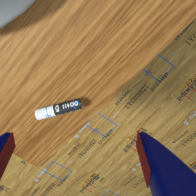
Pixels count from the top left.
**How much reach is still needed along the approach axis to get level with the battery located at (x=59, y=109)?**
About 67 mm.

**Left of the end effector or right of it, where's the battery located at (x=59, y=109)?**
left

